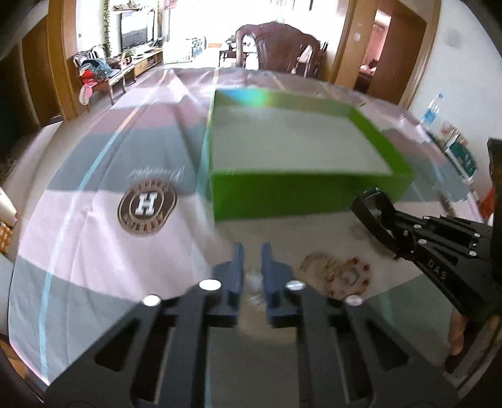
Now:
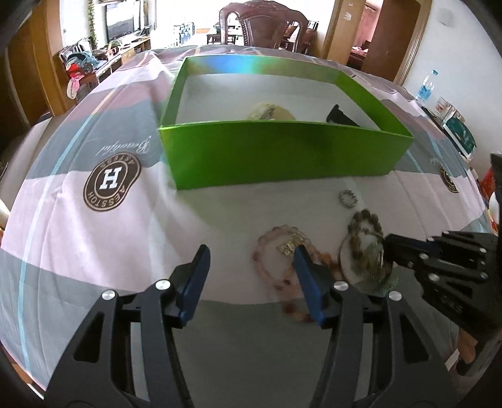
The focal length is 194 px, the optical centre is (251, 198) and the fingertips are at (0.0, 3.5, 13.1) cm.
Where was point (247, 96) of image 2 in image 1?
[269, 130]
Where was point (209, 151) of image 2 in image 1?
[248, 193]
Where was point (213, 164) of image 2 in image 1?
[250, 203]
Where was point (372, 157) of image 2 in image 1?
[382, 192]
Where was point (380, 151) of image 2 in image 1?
[388, 187]
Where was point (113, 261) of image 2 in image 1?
[155, 283]
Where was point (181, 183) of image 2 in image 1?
[218, 214]
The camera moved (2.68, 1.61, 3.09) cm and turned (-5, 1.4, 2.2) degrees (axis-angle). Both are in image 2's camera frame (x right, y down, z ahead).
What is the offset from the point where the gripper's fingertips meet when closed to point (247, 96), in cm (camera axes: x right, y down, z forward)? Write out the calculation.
In image 1: (269, 130)
Lens distortion: too large to triangulate
Estimated depth ≈ 28.7 cm
Right of the camera ≈ -0.8 cm
Down from the camera ≈ -16.8 cm
Offset = (right, down, depth) − fingertips = (-0.8, -16.8, 28.7) − (0.0, 3.5, 13.1) = (-0.8, -20.3, 15.6) cm
Between the fingers? no
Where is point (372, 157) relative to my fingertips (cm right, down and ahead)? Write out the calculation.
In image 1: (382, 192)
Lens distortion: too large to triangulate
Estimated depth ≈ 18.5 cm
Right of the camera ≈ 13.8 cm
Down from the camera ≈ -4.8 cm
Offset = (right, down, depth) − fingertips = (13.8, -4.8, 18.5) − (0.0, 3.5, 13.1) = (13.8, -8.3, 5.4) cm
Between the fingers? no
